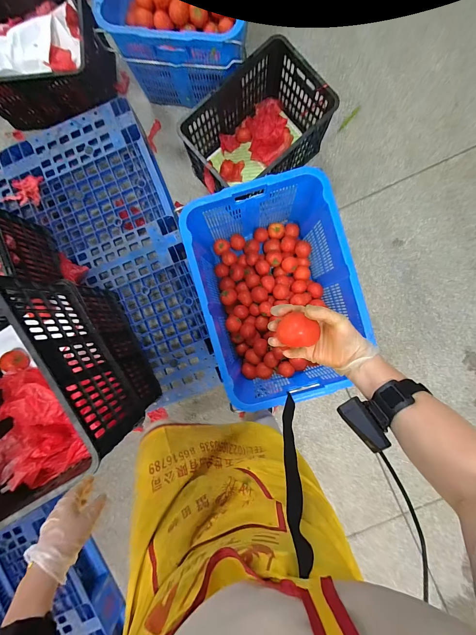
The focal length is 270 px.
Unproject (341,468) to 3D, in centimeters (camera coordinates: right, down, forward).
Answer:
(42.8, 62.9, 114.1)

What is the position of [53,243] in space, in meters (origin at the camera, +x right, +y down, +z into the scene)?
(-0.728, -0.294, 1.084)

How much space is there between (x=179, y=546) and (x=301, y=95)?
1.412 m

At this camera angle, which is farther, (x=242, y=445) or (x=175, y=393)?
(x=175, y=393)

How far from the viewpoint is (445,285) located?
1169mm

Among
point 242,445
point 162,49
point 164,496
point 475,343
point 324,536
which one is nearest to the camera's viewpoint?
point 324,536

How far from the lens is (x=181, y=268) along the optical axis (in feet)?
3.528

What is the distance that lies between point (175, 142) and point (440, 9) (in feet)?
4.174

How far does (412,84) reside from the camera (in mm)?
1191

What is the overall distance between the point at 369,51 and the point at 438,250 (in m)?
0.919

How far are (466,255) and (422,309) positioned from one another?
284 millimetres

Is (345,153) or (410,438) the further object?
(345,153)

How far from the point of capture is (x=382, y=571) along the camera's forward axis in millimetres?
1129

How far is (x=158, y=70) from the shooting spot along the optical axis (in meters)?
1.010

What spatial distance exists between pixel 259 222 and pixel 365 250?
0.473 meters

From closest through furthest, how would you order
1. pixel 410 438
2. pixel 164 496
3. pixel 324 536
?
1. pixel 410 438
2. pixel 324 536
3. pixel 164 496

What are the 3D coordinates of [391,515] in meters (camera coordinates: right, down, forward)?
(0.660, 0.851, 1.178)

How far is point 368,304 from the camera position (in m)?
1.208

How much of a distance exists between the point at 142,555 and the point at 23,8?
186.5cm

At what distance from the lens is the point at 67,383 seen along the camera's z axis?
24.53 inches

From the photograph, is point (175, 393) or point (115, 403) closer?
point (115, 403)

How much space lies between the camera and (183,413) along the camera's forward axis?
1223 millimetres

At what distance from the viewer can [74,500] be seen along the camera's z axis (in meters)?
0.445
